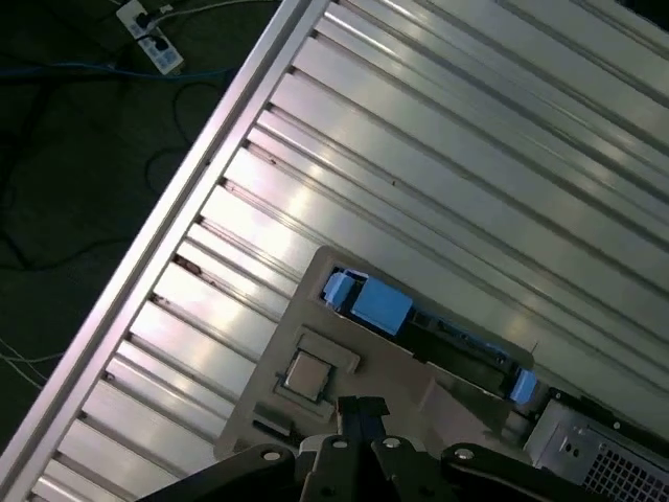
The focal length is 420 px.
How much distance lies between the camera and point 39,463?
355 millimetres

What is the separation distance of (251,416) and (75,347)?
0.169m

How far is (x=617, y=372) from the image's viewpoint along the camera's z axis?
0.378m

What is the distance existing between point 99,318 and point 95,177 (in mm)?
995

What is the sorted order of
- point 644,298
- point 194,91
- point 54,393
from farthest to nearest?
point 194,91 → point 644,298 → point 54,393

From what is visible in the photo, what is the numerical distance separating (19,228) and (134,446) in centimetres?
111.3

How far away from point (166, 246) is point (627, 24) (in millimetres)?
477

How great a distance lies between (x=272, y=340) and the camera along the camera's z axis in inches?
14.15

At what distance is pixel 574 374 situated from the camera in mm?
376

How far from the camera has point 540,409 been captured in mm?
372

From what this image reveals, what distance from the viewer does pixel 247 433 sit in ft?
1.161

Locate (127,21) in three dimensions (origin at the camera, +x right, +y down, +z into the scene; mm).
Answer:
(-591, -675, 1182)

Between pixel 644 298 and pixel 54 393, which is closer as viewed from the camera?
pixel 54 393

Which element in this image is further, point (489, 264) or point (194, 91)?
point (194, 91)

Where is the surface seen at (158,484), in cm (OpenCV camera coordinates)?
(-15.2, 20.0, 35.9)

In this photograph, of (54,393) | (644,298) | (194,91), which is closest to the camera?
(54,393)

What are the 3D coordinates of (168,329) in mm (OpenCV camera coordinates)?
(-144, 66, 366)

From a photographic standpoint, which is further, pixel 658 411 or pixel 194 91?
pixel 194 91

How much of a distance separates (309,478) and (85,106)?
139.1cm

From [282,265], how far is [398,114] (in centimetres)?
17.4

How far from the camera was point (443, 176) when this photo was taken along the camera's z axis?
1.244ft

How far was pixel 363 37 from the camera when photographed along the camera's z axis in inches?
15.05

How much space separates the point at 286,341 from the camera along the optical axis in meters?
0.359
